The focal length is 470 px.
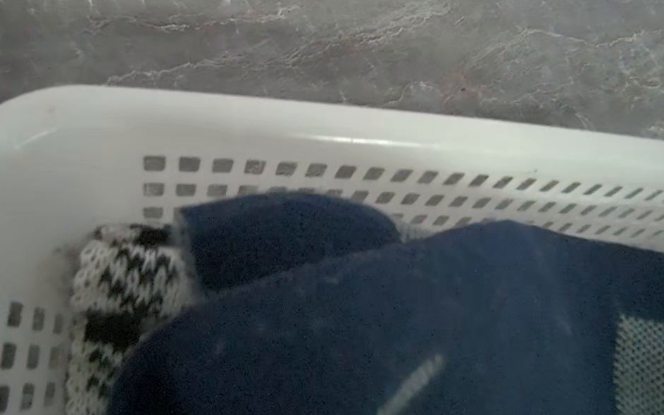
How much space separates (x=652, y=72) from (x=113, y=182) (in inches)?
16.08

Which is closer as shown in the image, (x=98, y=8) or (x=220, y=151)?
(x=220, y=151)

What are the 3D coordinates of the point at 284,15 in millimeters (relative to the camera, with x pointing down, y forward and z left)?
(-110, 282, 30)

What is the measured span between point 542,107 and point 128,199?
28.6cm

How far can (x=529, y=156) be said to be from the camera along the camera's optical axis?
17.5 centimetres

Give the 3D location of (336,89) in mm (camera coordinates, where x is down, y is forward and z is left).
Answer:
(-66, 280, -2)

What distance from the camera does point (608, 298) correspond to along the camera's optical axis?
0.148m

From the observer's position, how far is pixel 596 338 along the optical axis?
5.66 inches

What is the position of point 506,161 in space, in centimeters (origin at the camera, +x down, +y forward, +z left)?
(-1.6, 17.4, -6.1)

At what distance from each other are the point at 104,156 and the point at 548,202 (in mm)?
167

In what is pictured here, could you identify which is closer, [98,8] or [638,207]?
[638,207]

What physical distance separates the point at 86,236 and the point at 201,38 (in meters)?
0.147

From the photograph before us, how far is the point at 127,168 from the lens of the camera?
139 mm

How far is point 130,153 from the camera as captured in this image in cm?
13.6

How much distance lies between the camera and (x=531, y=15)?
360 millimetres

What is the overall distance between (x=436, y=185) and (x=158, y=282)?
0.334 ft

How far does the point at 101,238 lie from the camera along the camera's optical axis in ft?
0.484

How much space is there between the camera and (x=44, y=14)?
0.752 feet

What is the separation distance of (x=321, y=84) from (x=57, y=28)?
0.479 feet

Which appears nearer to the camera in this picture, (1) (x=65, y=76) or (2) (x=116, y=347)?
(2) (x=116, y=347)

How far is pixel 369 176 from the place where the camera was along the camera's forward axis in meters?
0.165

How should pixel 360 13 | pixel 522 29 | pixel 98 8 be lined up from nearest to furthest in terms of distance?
pixel 98 8, pixel 360 13, pixel 522 29

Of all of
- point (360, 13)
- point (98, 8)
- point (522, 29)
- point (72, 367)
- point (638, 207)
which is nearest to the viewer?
point (72, 367)
